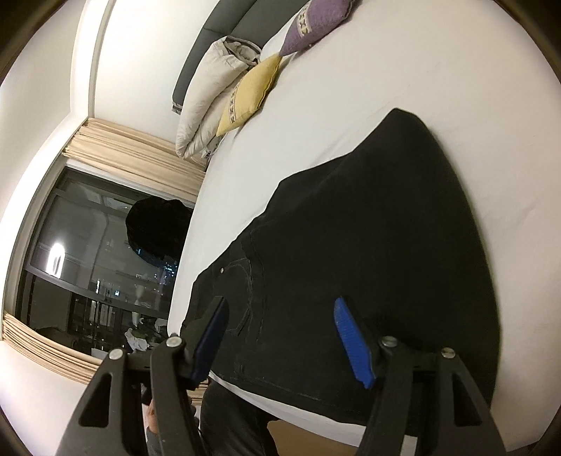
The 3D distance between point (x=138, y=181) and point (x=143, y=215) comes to 64 centimetres.
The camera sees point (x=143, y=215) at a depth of 191 centimetres.
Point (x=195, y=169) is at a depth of 258 centimetres.
